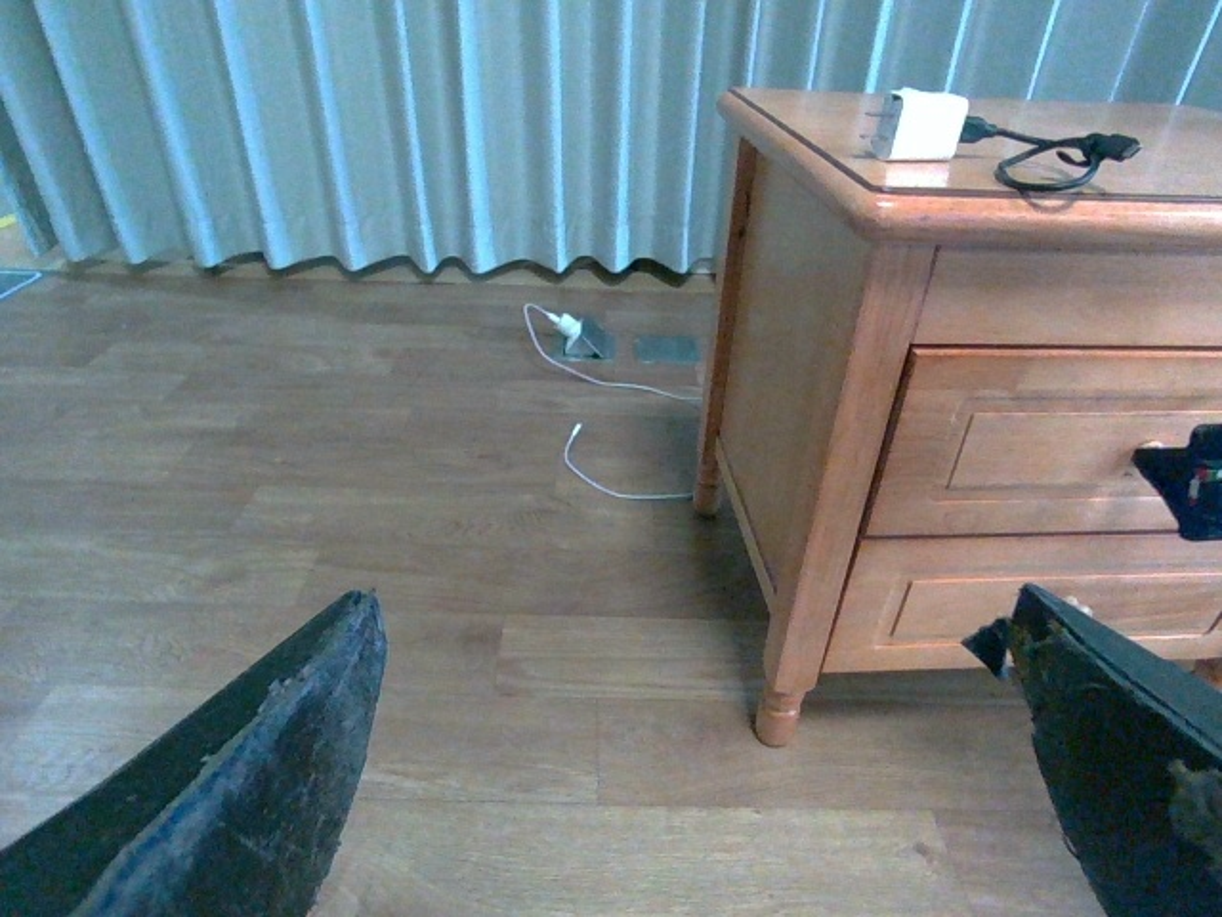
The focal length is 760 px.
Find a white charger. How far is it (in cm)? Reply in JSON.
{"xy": [923, 123], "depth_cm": 44.8}
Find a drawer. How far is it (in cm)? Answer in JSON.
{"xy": [1012, 440], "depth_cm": 51.0}
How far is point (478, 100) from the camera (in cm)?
149.1
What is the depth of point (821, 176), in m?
0.460
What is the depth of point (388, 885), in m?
0.593
